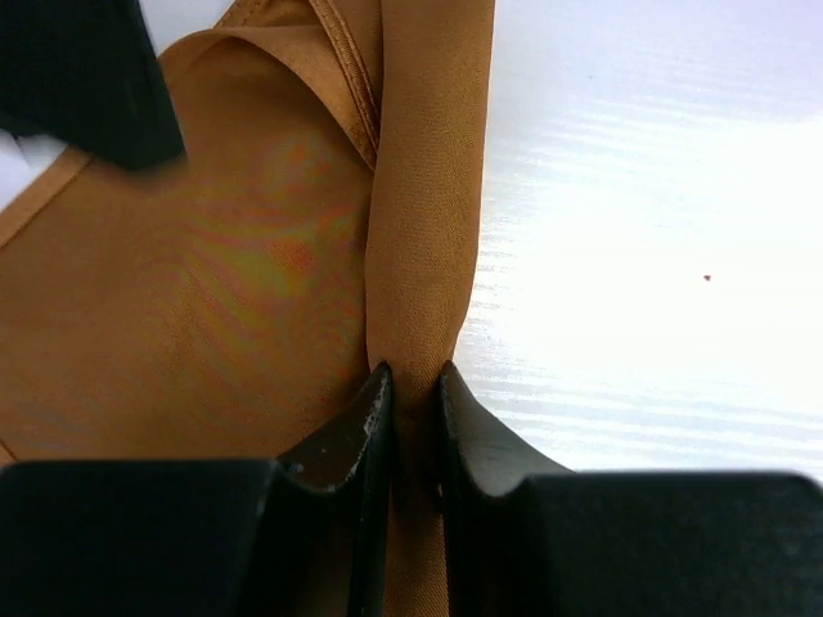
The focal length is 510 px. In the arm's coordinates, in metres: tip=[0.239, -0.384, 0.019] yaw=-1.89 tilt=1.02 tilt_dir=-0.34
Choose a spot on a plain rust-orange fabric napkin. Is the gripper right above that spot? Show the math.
Plain rust-orange fabric napkin: pixel (201, 307)
Where the gripper would land: (413, 373)
Gap right in the image: about -0.067 m
Gap up in the image: about 0.021 m
Image right, in the arm's axes = (cos(yaw), sin(yaw)) = (cos(-1.89), sin(-1.89)) = (-0.314, -0.949)
Image up, in the arm's axes = (-sin(yaw), cos(yaw)) = (0.949, -0.314)
Move = gap right * image right + gap up * image up = -0.067 * (-0.314, -0.949) + 0.021 * (0.949, -0.314) = (0.041, 0.057) m
Goal = tip + move = (0.239, -0.384) + (0.041, 0.057) = (0.280, -0.327) m
Distance to move = sqrt(0.041^2 + 0.057^2) = 0.070 m
Lined up (within 0.02 m)? 0.070 >= 0.02, so no
